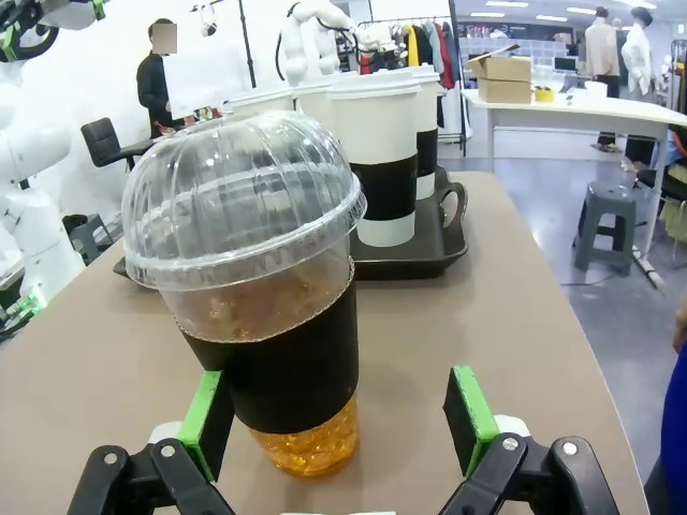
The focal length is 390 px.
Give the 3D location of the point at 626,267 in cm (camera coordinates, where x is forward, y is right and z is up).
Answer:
(165.7, 146.8, 0.8)

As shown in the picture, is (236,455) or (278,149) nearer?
(278,149)

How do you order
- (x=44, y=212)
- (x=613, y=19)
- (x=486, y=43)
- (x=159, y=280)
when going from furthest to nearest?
1. (x=486, y=43)
2. (x=613, y=19)
3. (x=44, y=212)
4. (x=159, y=280)

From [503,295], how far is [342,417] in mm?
197

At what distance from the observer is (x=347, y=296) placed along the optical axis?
14.7 cm

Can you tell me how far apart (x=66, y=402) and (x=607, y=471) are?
1.280 feet

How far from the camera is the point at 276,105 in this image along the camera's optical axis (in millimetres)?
453

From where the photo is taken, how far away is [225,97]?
210.2 cm

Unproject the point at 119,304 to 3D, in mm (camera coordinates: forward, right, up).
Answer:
(385, -251, -39)

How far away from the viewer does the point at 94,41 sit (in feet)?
7.64

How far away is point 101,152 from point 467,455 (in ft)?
10.03

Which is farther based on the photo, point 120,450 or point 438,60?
point 438,60

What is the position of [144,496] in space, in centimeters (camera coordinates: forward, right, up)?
(8.5, -5.5, -6.3)

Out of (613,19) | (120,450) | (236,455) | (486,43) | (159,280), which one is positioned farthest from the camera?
(486,43)

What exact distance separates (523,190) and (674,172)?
49.14 inches

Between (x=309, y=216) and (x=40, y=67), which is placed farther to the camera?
(x=40, y=67)

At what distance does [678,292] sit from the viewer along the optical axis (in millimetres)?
1428

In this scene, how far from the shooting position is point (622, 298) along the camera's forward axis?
4.941 feet

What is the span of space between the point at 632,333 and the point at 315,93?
159.3 centimetres

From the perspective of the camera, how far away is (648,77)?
7.818 ft

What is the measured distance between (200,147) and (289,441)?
0.435 ft

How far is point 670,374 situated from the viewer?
1.06m

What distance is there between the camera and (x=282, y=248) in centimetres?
10.8
